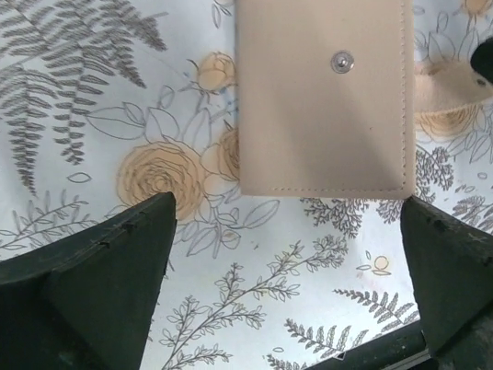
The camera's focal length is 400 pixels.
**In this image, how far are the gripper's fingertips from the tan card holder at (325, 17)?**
77 millimeters

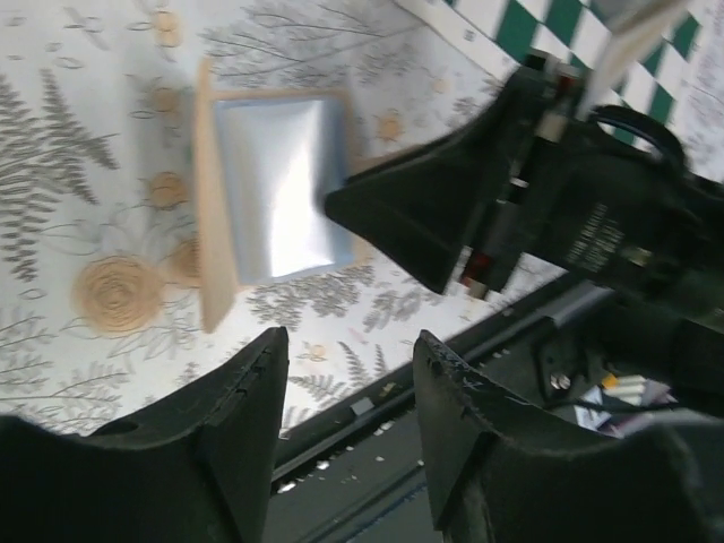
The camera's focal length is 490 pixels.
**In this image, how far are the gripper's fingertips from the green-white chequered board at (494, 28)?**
280 millimeters

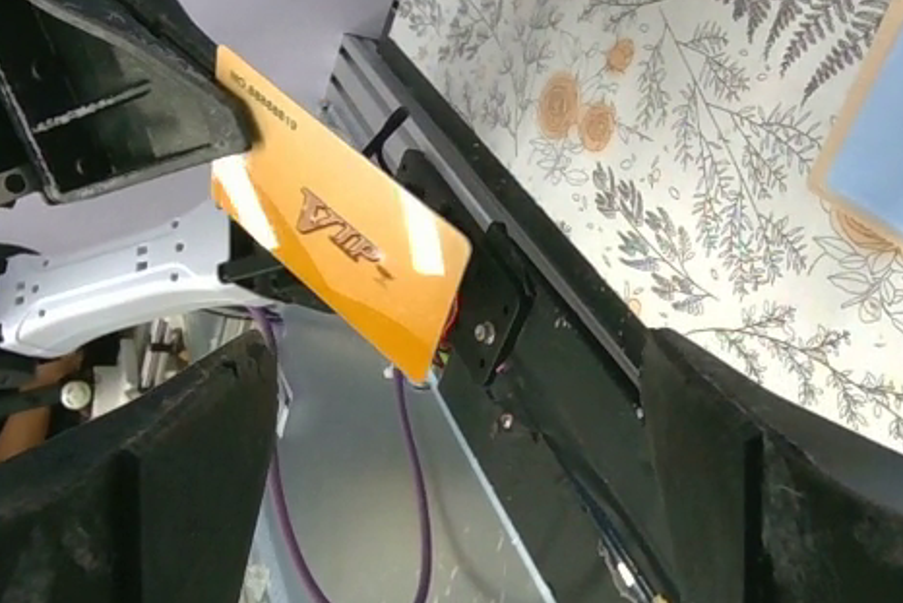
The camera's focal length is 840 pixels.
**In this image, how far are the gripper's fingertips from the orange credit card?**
61 millimeters

